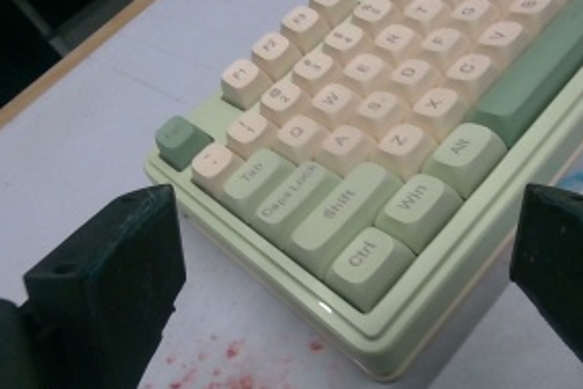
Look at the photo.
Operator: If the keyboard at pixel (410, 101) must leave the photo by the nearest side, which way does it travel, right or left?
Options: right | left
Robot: right
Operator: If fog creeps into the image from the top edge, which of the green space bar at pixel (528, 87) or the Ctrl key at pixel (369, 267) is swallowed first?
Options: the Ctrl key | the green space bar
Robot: the green space bar
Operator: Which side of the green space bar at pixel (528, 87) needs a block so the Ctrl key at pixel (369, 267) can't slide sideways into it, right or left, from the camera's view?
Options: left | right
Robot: left
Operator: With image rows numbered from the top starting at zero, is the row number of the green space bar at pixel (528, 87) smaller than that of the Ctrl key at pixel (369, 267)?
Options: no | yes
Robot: yes
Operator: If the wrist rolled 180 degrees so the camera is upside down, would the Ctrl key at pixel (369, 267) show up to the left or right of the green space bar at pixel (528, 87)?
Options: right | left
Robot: right
